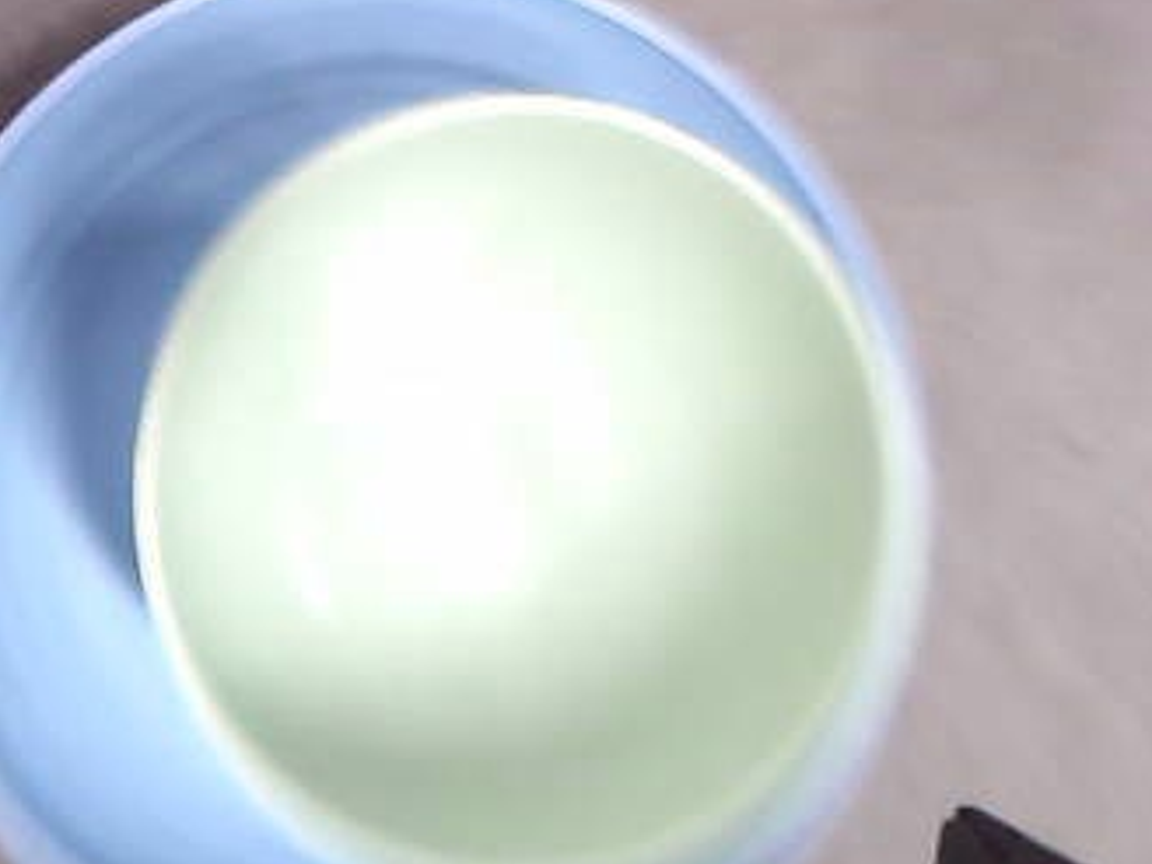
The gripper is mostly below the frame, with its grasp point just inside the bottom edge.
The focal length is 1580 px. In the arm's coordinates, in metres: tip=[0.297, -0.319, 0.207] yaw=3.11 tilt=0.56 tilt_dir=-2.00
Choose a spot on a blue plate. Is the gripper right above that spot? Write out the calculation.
Blue plate: pixel (75, 750)
Going straight down, the gripper lands at: (139, 780)
Gap right in the image ~ -0.012 m
Gap up in the image ~ 0.006 m
Image right, in the arm's axes = (cos(yaw), sin(yaw)) = (cos(3.11), sin(3.11)) = (-1.000, 0.032)
Image up, in the arm's axes = (-sin(yaw), cos(yaw)) = (-0.032, -1.000)
Move = gap right * image right + gap up * image up = -0.012 * (-1.000, 0.032) + 0.006 * (-0.032, -1.000) = (0.012, -0.006) m
Goal = tip + move = (0.297, -0.319) + (0.012, -0.006) = (0.309, -0.325) m
Distance to move = sqrt(0.012**2 + (-0.006)**2) = 0.013 m
Lined up (within 0.02 m)? 0.013 < 0.02, so yes
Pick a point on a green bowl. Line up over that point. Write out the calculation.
Green bowl: pixel (519, 494)
Going straight down, the gripper lands at: (139, 780)
Gap right in the image ~ 0.076 m
Gap up in the image ~ 0.055 m
Image right, in the arm's axes = (cos(yaw), sin(yaw)) = (cos(3.11), sin(3.11)) = (-1.000, 0.032)
Image up, in the arm's axes = (-sin(yaw), cos(yaw)) = (-0.032, -1.000)
Move = gap right * image right + gap up * image up = 0.076 * (-1.000, 0.032) + 0.055 * (-0.032, -1.000) = (-0.078, -0.053) m
Goal = tip + move = (0.297, -0.319) + (-0.078, -0.053) = (0.219, -0.372) m
Distance to move = sqrt((-0.078)**2 + (-0.053)**2) = 0.094 m
Lined up to begin with (within 0.02 m)? 0.094 >= 0.02, so no
